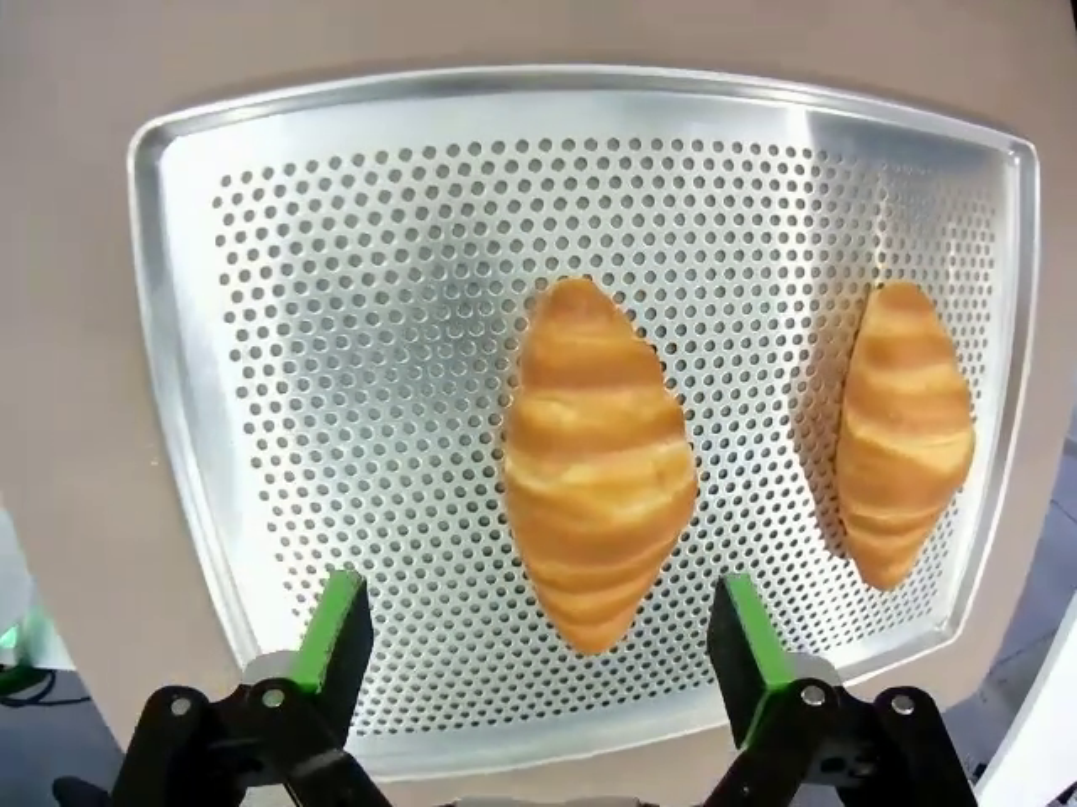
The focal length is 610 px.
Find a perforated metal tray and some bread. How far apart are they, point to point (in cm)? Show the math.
Perforated metal tray: pixel (349, 242), depth ≈ 19.7 cm
Bread: pixel (599, 466), depth ≈ 18.7 cm
Gap in the image plane ≈ 11.3 cm
Depth gap = 19.7 - 18.7 = 1.0 cm
Straight-line distance = √(gap in the image plane² + depth gap²) = √(11.3² + 1.0²) = 11.3 cm
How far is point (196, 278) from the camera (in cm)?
19.0
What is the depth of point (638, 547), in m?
0.20
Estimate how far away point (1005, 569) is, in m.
0.32
